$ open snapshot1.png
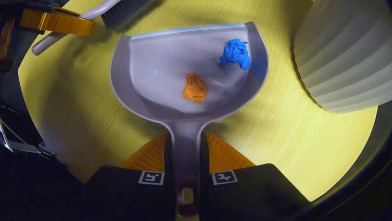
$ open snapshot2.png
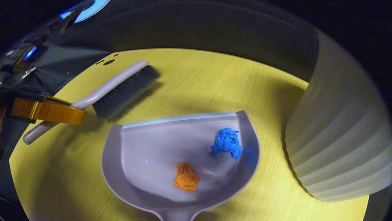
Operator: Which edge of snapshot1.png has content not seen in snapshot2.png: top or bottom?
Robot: Bottom.
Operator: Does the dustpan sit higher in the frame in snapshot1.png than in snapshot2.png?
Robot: Yes.
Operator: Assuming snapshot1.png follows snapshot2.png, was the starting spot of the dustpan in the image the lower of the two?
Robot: Yes.
